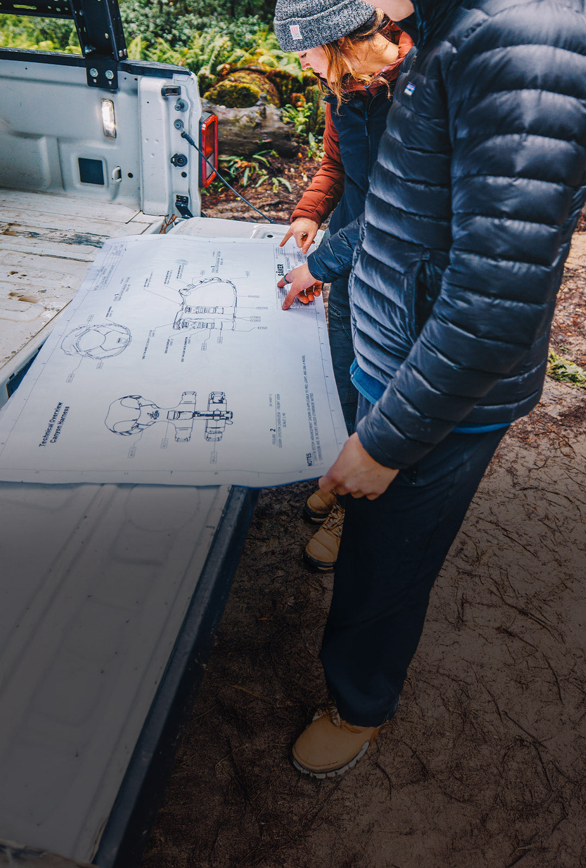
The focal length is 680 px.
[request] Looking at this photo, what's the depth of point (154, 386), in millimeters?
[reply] 1719 millimeters
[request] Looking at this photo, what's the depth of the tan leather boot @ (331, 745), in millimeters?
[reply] 1907 millimeters
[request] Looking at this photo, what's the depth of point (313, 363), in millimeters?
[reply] 1837 millimeters
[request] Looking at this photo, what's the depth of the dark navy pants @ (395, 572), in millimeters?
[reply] 1543 millimeters
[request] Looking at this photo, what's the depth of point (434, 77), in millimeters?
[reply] 1205 millimeters
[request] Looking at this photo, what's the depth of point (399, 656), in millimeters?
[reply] 1675 millimeters
